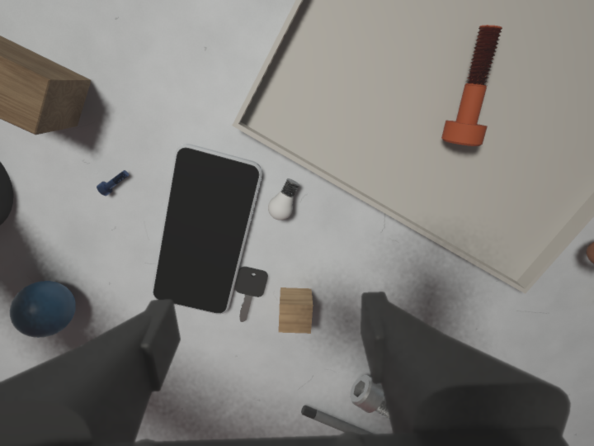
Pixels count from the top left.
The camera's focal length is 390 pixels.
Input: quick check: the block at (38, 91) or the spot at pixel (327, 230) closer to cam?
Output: That's the block at (38, 91).
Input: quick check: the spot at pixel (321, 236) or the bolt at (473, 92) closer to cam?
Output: That's the bolt at (473, 92).
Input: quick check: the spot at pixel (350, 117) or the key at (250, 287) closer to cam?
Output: That's the spot at pixel (350, 117).
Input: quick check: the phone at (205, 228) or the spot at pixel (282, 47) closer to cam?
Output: That's the spot at pixel (282, 47).
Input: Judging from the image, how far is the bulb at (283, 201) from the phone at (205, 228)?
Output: I'd say 7.4 centimeters.
